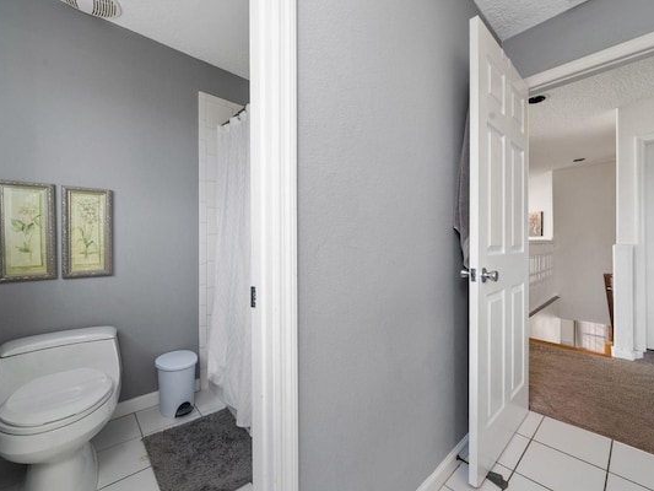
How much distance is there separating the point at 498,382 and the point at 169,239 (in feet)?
7.24

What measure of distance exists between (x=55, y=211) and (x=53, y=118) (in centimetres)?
52

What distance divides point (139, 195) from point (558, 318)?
6.16 metres

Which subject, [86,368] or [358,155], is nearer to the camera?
[358,155]

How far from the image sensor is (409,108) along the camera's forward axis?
114 cm

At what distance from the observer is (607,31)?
142 cm

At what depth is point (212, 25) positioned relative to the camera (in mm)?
1893

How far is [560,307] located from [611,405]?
3.68 m

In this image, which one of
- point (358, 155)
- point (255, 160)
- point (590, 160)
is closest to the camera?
point (255, 160)

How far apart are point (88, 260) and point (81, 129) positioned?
771mm

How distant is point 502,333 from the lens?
1420mm

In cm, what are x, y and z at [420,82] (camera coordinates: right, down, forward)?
(39, -68, 119)

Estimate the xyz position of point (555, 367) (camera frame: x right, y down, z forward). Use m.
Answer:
(1.90, 1.01, 2.31)

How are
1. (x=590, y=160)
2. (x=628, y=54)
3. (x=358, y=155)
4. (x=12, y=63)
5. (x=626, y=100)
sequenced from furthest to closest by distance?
(x=590, y=160)
(x=626, y=100)
(x=12, y=63)
(x=628, y=54)
(x=358, y=155)

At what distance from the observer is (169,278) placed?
2164mm

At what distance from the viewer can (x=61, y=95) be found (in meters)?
1.77

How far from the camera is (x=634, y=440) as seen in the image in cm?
150

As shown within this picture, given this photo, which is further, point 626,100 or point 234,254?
point 626,100

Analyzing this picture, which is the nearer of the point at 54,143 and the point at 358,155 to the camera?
the point at 358,155

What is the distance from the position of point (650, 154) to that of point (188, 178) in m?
4.15

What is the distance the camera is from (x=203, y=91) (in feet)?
7.45

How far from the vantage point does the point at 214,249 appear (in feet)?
7.68

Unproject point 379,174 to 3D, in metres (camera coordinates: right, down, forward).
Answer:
(0.19, -0.25, 1.03)
